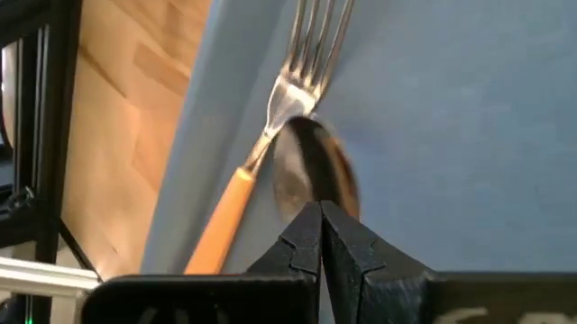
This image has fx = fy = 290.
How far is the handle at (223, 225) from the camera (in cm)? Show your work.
True span ≈ 1.6 cm
Edges: (210, 219), (235, 231)
Span in pixels = sqrt((235 - 210)^2 + (231 - 219)^2) = 28 px
Depth = focal length * true span / span in pixels = 290 * 1.6 / 28 = 16.6 cm
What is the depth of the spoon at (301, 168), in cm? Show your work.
True span ≈ 3.6 cm
Edges: (273, 170), (350, 167)
Span in pixels = sqrt((350 - 273)^2 + (170 - 167)^2) = 77 px
Depth = focal length * true span / span in pixels = 290 * 3.6 / 77 = 13.6 cm
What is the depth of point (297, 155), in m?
0.13
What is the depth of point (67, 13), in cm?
22.8
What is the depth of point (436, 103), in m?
0.10
